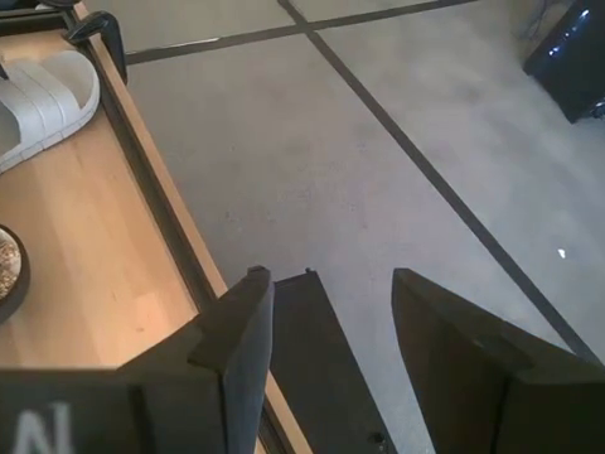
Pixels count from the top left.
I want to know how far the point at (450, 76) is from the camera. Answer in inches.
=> 92.2 in from the camera.
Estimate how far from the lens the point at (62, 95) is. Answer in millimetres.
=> Roughly 458 mm.
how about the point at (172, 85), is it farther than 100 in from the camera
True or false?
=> false
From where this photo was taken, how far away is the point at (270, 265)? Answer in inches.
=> About 56.4 in.
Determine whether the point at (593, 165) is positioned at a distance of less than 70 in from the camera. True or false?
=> false
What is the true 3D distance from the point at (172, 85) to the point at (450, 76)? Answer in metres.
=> 1.542 m or so.
